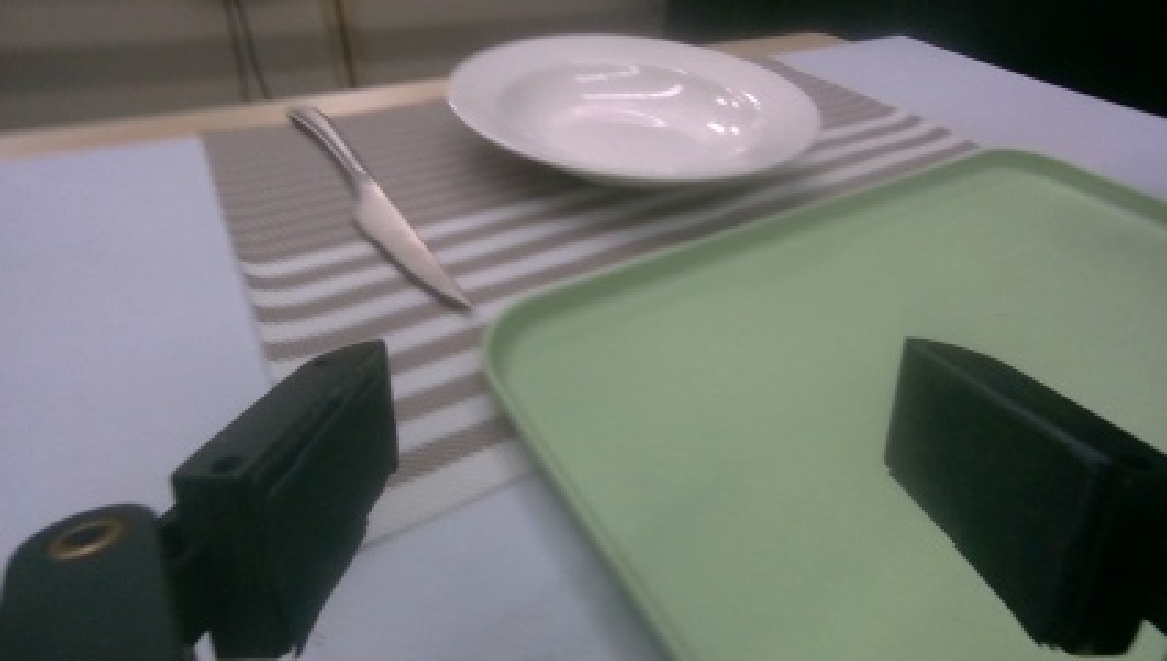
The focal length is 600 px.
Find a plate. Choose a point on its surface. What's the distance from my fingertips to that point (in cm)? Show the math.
Where the fingertips would meet: pixel (634, 370), depth ~ 11.4 cm
Plate: pixel (634, 106), depth ~ 39.4 cm
Forward = object depth - fingertip depth = 39.4 - 11.4 = 28.0 cm
Right of the fingertips ~ 2.4 cm
Down from the fingertips ~ -15.6 cm
Total distance = sqrt(forward**2 + right**2 + down**2) = sqrt(28.0**2 + 2.4**2 + (-15.6)**2) = 32.1 cm
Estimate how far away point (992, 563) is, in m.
0.07
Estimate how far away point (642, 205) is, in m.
0.31
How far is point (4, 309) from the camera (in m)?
0.21
